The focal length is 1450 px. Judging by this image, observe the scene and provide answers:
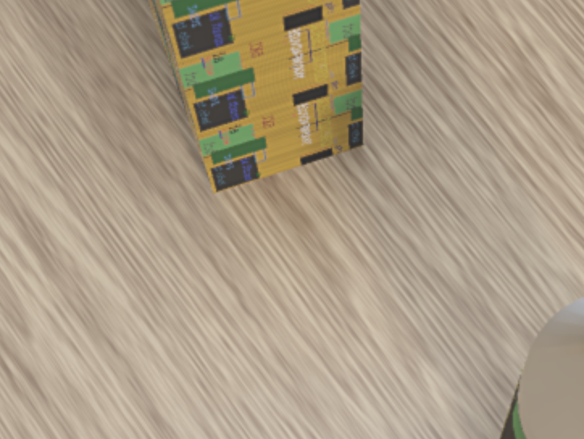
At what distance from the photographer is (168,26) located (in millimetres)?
447

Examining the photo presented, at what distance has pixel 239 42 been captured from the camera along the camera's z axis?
0.47m

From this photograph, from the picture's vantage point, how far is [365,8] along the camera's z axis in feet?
1.96

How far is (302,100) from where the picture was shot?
20.47 inches
